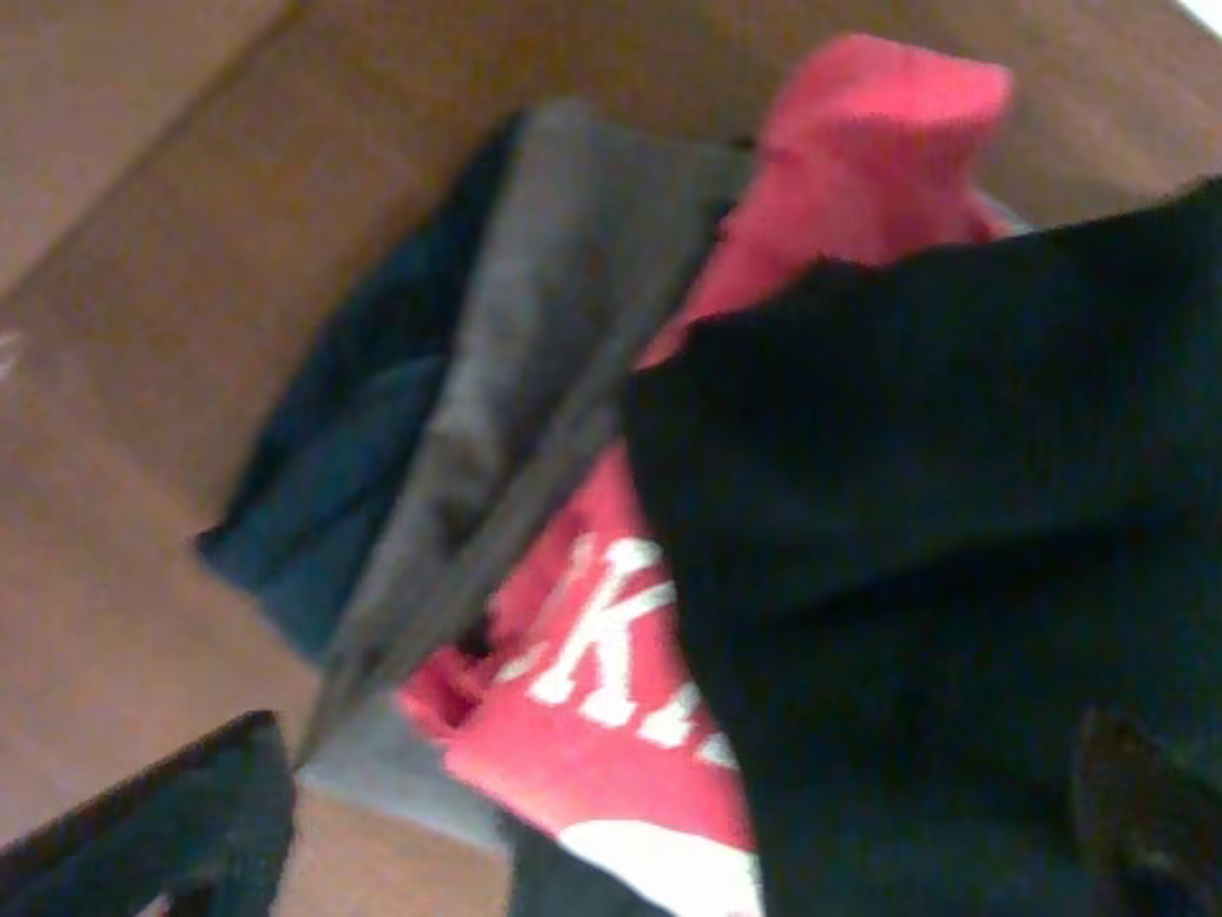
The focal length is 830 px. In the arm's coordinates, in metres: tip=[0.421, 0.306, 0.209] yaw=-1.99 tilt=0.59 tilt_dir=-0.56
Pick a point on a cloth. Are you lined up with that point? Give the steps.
Cloth: at (576, 729)
Going straight down, the gripper lands at: (651, 671)
Offset right in the image ~ -0.015 m
Offset up in the image ~ -0.013 m
Image right, in the arm's axes = (cos(yaw), sin(yaw)) = (cos(-1.99), sin(-1.99)) = (-0.407, -0.913)
Image up, in the arm's axes = (-sin(yaw), cos(yaw)) = (0.913, -0.407)
Move = offset right * image right + offset up * image up = -0.015 * (-0.407, -0.913) + (-0.013) * (0.913, -0.407) = (-0.006, 0.019) m
Goal = tip + move = (0.421, 0.306) + (-0.006, 0.019) = (0.415, 0.325) m
Distance to move = sqrt((-0.006)**2 + 0.019**2) = 0.01992 m
Lined up (within 0.02 m)? 0.01992 < 0.02, so yes
